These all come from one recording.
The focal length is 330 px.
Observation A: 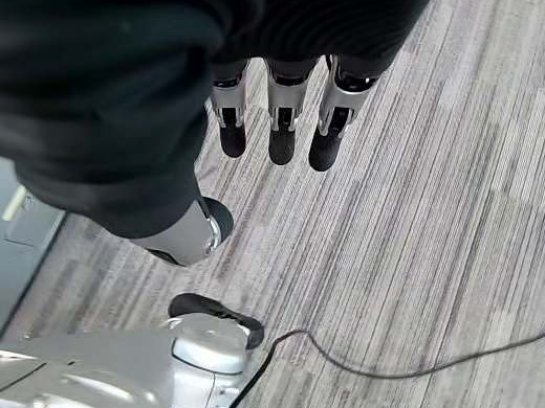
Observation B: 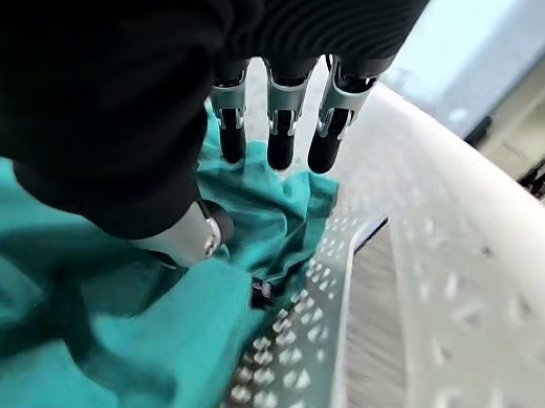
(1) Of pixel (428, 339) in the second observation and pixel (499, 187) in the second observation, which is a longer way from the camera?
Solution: Pixel (499, 187) in the second observation is farther.
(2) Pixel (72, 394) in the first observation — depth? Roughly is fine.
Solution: Roughly 148mm.
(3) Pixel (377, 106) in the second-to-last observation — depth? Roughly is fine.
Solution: Close to 722mm.
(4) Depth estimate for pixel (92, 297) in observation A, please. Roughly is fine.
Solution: I'd say 593mm.
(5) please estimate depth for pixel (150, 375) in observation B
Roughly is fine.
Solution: That's 112mm.
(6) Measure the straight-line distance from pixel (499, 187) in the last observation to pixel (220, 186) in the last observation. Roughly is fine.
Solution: Estimated: 151mm.
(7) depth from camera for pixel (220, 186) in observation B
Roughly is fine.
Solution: Roughly 222mm.
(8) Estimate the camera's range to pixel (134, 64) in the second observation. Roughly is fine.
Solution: It's roughly 51mm from the lens.
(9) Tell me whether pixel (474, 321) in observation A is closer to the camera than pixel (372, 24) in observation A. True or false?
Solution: false
